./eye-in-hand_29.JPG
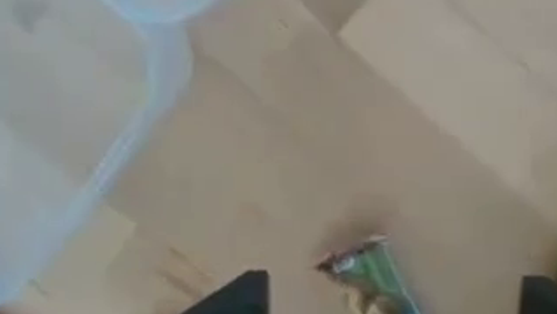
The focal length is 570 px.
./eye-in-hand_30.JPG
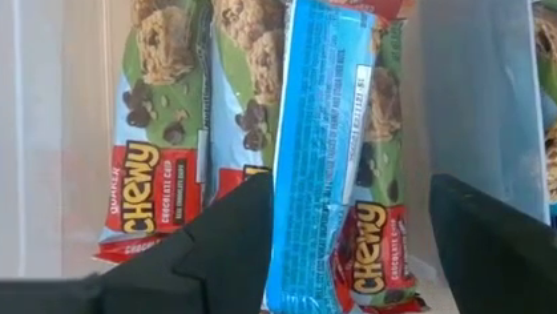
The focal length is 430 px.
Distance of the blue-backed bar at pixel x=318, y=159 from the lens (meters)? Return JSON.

{"result_m": 0.139}

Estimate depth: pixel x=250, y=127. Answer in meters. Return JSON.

{"result_m": 0.150}

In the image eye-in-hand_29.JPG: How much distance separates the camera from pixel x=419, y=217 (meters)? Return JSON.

{"result_m": 0.280}

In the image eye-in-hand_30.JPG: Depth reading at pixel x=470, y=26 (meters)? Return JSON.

{"result_m": 0.135}

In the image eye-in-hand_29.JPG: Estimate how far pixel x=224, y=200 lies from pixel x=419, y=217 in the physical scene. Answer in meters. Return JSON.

{"result_m": 0.099}

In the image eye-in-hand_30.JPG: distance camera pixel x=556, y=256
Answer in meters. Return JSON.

{"result_m": 0.066}

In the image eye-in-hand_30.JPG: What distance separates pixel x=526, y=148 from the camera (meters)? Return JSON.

{"result_m": 0.111}

